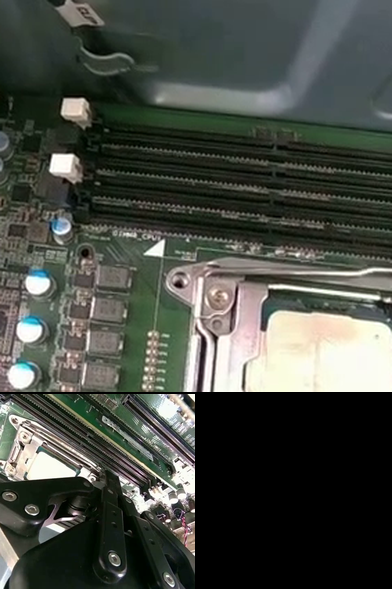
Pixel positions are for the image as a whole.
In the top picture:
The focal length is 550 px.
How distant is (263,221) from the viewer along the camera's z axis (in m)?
0.188

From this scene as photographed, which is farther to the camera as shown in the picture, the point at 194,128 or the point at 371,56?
the point at 194,128

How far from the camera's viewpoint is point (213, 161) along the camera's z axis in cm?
19.2

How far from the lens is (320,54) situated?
17.4 centimetres

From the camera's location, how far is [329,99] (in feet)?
0.633

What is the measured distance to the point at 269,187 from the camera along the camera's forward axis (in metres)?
0.192

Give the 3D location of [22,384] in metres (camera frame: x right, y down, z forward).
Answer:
(-0.051, 0.056, 0.154)

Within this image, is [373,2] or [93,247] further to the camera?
[93,247]

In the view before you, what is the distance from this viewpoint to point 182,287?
0.587 ft

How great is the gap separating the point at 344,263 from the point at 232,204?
0.041 meters

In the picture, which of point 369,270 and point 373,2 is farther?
point 369,270

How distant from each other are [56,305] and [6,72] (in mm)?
82

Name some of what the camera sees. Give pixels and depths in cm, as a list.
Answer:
- cpu (329,381): 16.4 cm

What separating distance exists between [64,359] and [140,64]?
3.90 inches

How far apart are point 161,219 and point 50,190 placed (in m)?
0.038

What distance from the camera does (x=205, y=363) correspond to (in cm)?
16.6

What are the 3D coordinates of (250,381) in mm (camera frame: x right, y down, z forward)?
(16, 56, 163)

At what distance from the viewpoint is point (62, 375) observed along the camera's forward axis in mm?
163
